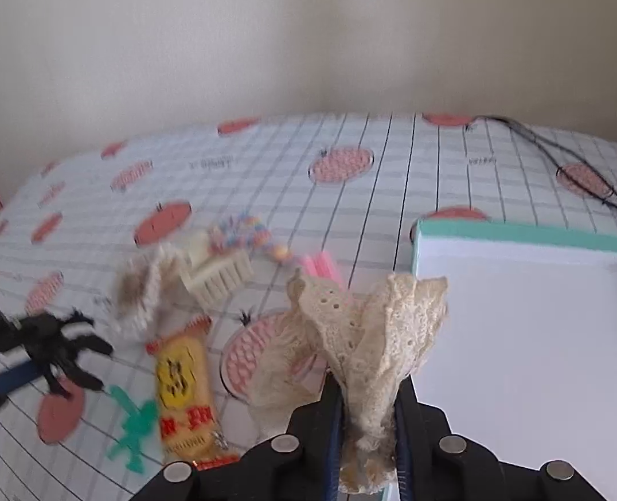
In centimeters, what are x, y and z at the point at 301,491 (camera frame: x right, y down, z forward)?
(-0.3, 5.1, 6.4)

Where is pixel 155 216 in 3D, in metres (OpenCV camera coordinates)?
(-0.176, -0.041, 0.376)

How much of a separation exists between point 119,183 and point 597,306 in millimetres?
582

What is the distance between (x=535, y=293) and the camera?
0.666ft

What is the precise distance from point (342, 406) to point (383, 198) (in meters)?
0.238

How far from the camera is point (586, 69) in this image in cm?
31.3

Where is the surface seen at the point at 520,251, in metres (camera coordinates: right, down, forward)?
(0.151, -0.002, 0.222)

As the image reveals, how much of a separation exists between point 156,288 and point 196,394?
0.089 meters

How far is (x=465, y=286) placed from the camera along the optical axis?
0.221m

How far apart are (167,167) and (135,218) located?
0.344ft

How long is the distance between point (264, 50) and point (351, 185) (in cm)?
29.8

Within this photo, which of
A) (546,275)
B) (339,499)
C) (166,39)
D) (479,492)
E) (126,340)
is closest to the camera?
(479,492)

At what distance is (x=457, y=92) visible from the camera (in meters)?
0.422

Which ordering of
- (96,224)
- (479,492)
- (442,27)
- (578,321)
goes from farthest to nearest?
(96,224), (442,27), (578,321), (479,492)

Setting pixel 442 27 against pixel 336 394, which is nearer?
pixel 336 394

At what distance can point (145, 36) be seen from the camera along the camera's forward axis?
494mm

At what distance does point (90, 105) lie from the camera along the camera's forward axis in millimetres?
636

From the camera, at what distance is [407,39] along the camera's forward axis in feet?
1.300

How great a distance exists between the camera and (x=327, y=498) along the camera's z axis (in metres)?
0.062

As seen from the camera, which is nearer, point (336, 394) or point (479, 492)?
point (479, 492)

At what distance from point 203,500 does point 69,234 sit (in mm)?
485

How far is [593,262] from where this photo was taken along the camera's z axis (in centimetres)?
20.2

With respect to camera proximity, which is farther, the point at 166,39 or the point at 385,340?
the point at 166,39
